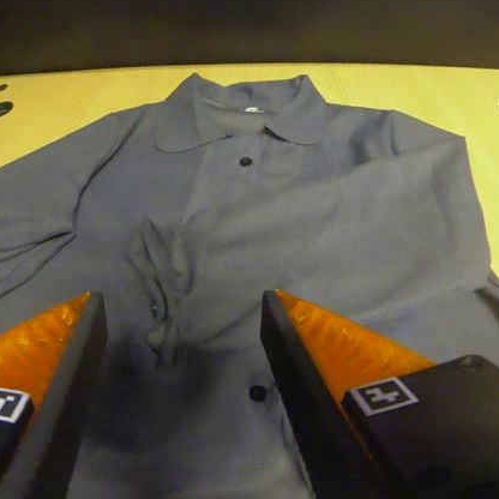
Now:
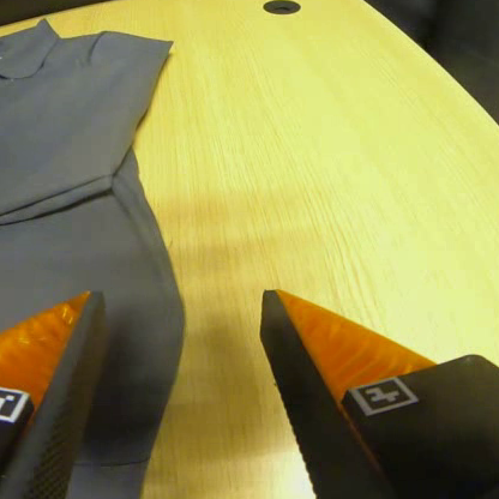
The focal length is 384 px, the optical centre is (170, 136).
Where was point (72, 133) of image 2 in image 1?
[426, 232]
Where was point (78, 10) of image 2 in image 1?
[318, 66]
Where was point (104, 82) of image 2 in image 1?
[426, 175]
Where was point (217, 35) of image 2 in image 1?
[489, 133]
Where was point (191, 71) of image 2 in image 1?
[488, 172]
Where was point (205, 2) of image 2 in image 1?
[458, 89]
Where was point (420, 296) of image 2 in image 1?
out of view
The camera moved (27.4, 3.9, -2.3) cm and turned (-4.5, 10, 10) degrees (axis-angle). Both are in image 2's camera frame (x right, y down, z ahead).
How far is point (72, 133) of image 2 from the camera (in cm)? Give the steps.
In image 1: (426, 232)
Lens distortion: too large to triangulate
Depth by eye ~ 34.1 cm
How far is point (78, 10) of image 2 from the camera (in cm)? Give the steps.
In image 1: (318, 66)
Lens distortion: too large to triangulate
Depth by eye ~ 60.9 cm
